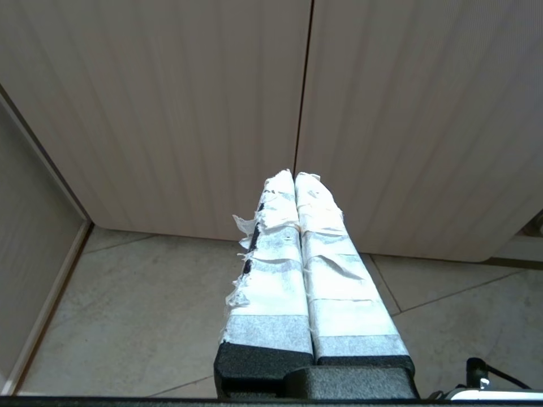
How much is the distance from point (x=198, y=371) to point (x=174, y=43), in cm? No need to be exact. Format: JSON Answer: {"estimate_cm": 56}
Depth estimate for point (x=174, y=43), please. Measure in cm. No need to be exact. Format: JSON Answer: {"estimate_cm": 43}
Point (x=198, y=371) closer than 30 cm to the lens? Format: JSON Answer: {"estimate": false}
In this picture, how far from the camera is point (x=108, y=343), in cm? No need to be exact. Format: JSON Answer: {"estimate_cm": 71}
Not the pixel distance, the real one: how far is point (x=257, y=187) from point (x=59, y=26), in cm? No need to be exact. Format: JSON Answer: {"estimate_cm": 36}
